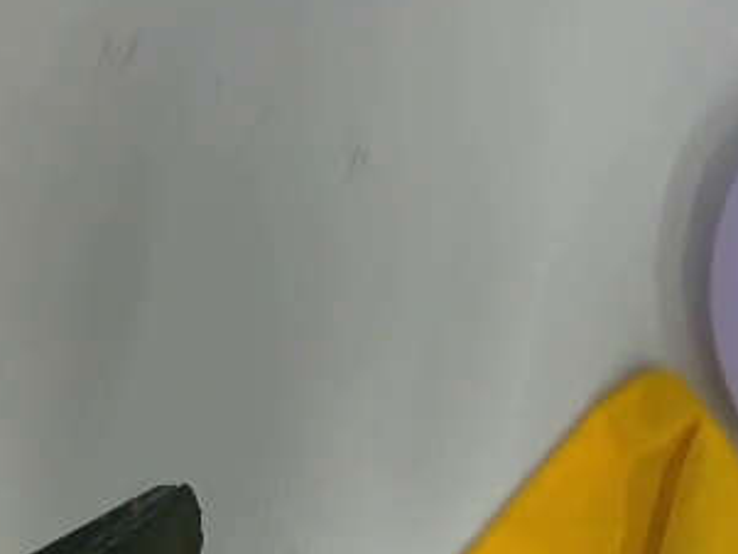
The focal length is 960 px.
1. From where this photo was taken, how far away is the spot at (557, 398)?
around 14.6 inches
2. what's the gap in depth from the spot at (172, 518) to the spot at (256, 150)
around 9.0 inches
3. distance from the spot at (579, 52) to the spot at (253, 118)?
around 5.3 inches
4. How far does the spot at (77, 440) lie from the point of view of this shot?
around 13.4 inches
